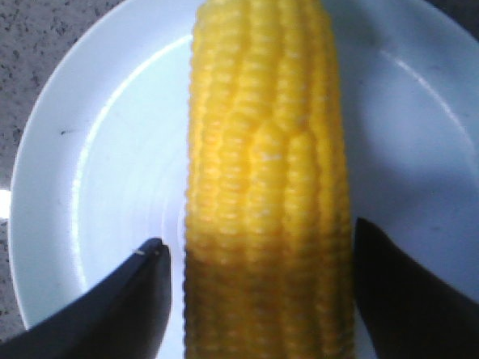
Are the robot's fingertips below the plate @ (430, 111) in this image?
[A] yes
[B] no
[A]
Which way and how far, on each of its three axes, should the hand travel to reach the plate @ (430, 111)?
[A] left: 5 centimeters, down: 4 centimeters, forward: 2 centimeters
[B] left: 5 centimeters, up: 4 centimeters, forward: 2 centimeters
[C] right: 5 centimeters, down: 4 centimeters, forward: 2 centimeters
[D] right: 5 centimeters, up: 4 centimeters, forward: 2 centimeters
[D]
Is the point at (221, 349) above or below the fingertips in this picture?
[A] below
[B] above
[A]
